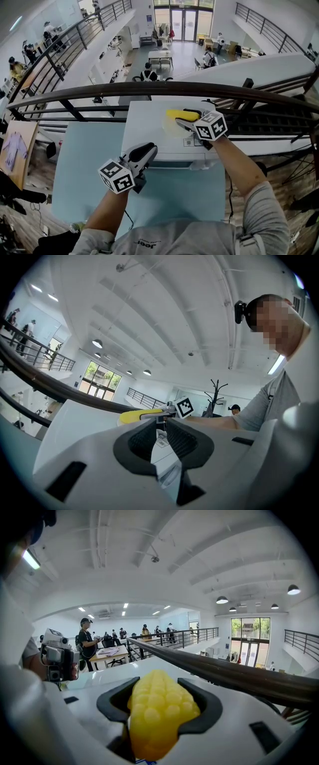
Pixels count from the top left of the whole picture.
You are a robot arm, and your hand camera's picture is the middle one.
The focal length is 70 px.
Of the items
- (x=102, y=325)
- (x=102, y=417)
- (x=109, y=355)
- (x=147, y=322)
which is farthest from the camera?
(x=109, y=355)

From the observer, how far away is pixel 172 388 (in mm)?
4915

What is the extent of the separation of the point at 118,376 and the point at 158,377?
4075mm

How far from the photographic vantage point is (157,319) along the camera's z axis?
2428 millimetres

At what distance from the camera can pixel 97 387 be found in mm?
5749

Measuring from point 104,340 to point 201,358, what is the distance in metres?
6.270

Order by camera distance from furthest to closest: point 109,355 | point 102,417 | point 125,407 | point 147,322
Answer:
point 109,355 → point 147,322 → point 125,407 → point 102,417

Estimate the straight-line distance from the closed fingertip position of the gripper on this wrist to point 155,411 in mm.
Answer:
162

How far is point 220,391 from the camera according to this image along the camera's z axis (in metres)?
3.158

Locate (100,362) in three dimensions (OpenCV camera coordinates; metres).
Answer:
(-5.411, -1.742, 5.599)

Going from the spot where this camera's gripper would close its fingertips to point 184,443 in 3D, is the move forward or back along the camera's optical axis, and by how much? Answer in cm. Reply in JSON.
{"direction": "back", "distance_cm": 4.1}

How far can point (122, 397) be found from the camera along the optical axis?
663.1 centimetres

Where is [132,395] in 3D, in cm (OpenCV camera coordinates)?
(-245.7, 119.9, 635.4)

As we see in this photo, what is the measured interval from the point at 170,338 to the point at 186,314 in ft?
4.719

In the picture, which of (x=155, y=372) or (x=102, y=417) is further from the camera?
(x=155, y=372)

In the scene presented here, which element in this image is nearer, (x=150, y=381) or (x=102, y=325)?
(x=102, y=325)

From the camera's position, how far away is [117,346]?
4614 millimetres

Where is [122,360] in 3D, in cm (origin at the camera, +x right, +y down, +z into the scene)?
(-332.9, -195.3, 617.7)

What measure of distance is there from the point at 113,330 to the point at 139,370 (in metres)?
4.241

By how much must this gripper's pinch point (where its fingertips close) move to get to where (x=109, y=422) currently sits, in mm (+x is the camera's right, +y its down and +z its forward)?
(-179, 84, 98)

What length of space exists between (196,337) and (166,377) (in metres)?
3.270

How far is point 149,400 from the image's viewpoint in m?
5.329

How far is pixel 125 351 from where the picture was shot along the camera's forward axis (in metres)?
5.040

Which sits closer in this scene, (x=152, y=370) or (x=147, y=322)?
(x=147, y=322)

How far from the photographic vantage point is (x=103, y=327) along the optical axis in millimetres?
3208

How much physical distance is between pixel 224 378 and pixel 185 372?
2.242 m

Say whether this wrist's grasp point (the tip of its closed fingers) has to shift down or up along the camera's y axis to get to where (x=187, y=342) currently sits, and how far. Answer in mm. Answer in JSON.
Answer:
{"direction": "up", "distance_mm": 1782}
